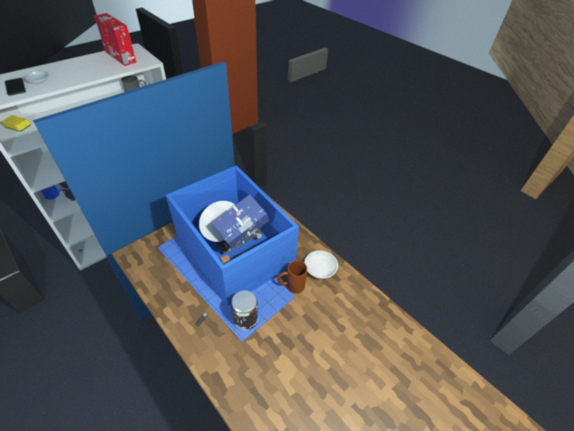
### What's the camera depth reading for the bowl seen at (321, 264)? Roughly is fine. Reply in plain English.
Close to 1.4 metres.

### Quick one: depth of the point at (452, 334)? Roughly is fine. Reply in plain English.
Somewhere near 2.0 metres.

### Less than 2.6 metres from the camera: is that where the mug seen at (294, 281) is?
yes

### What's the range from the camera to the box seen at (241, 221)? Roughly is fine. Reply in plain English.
The box seen at (241, 221) sits about 1.2 metres away.

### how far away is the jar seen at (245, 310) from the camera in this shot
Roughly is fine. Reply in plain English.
1.1 metres or so.

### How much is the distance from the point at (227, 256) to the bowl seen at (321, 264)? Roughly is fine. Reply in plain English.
approx 0.4 metres

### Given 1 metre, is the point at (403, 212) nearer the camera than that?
no

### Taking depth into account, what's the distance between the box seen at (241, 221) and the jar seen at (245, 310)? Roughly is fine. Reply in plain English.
approx 0.3 metres

